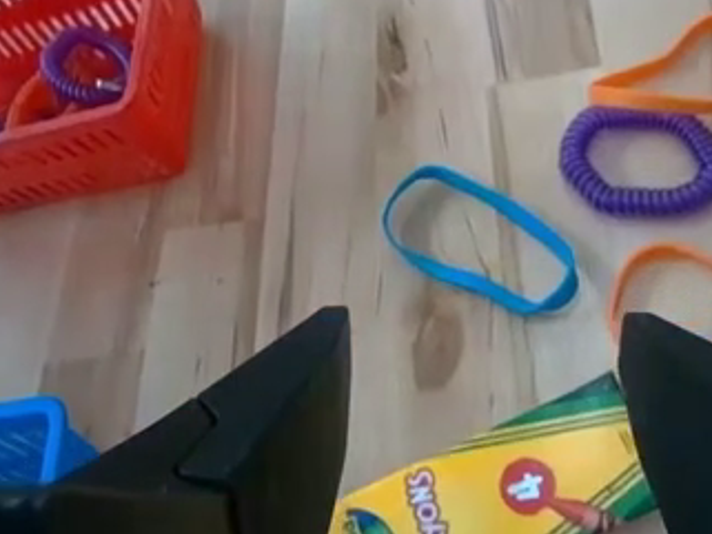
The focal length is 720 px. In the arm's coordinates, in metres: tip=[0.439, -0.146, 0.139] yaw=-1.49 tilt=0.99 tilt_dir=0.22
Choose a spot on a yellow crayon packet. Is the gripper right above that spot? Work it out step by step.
Yellow crayon packet: pixel (493, 512)
Where the gripper would land: (537, 522)
Gap right in the image ≈ -0.012 m
Gap up in the image ≈ 0.004 m
Image right, in the arm's axes = (cos(yaw), sin(yaw)) = (cos(-1.49), sin(-1.49)) = (0.081, -0.997)
Image up, in the arm's axes = (-sin(yaw), cos(yaw)) = (0.997, 0.081)
Move = gap right × image right + gap up × image up = -0.012 × (0.081, -0.997) + 0.004 × (0.997, 0.081) = (0.003, 0.012) m
Goal = tip + move = (0.439, -0.146) + (0.003, 0.012) = (0.442, -0.134) m
Distance to move = √(0.003² + 0.012²) = 0.012 m
Lined up (within 0.02 m)? 0.012 < 0.02, so yes
